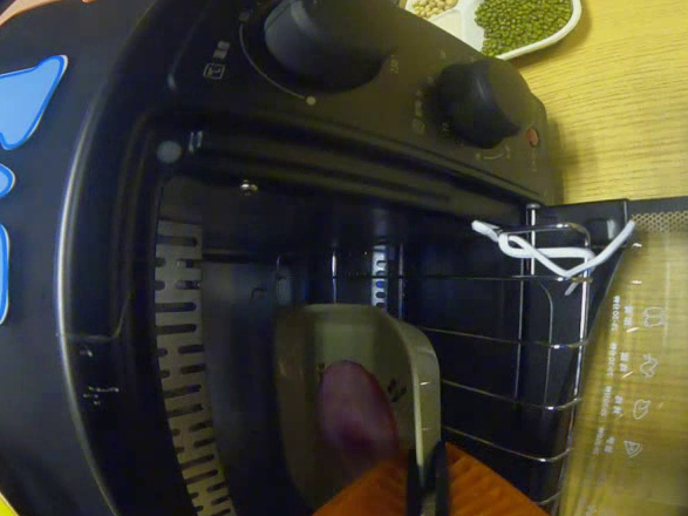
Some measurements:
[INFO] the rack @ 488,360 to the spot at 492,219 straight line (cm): 7.1
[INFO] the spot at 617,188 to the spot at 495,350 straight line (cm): 11.0
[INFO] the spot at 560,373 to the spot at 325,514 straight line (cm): 10.5
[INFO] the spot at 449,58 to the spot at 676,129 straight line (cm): 11.5
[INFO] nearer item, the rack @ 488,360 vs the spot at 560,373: spot at 560,373
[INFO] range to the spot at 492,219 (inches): 5.5
